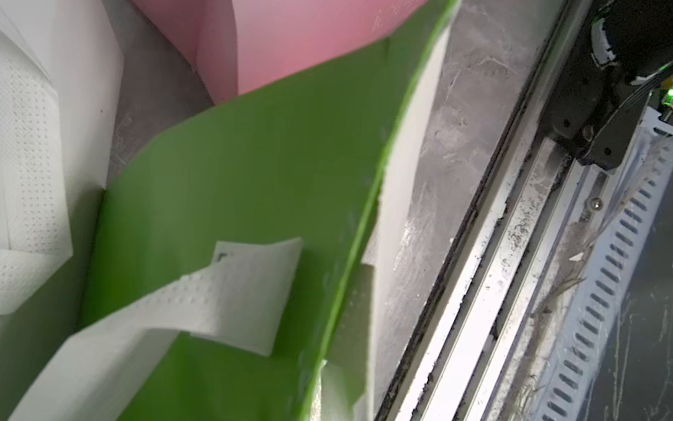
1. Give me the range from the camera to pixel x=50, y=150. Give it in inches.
6.6
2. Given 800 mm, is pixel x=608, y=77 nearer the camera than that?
Yes.
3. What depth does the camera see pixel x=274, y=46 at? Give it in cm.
23.5
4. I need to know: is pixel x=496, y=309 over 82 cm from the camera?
No.
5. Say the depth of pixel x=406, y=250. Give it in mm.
343
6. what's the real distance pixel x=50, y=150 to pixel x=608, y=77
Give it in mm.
431
